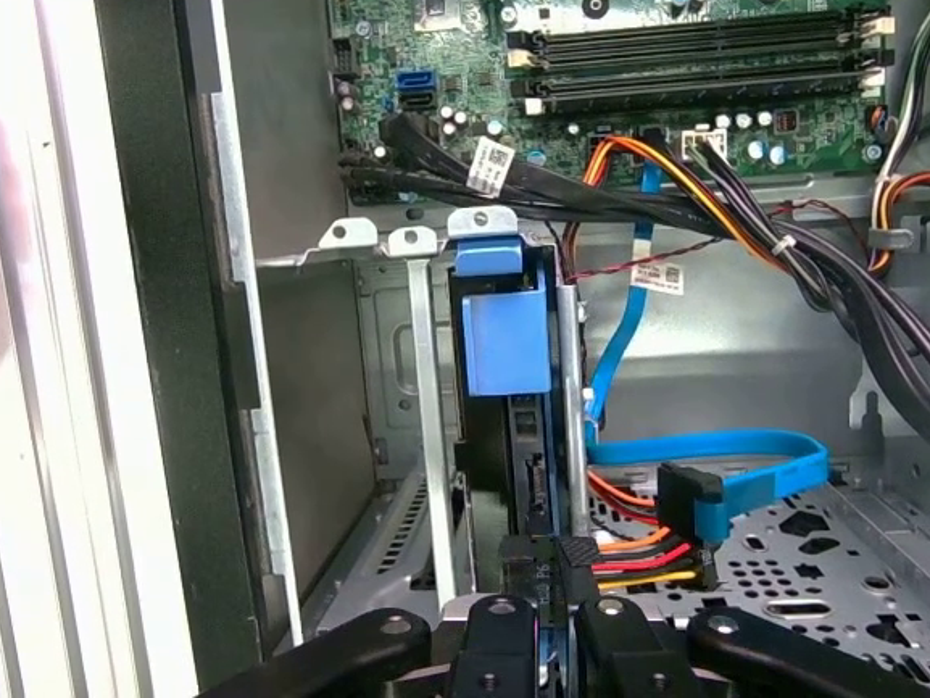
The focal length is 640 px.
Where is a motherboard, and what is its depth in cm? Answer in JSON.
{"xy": [545, 37], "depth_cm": 27.9}
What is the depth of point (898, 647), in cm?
19.6
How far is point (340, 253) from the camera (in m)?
0.166
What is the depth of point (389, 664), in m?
0.099
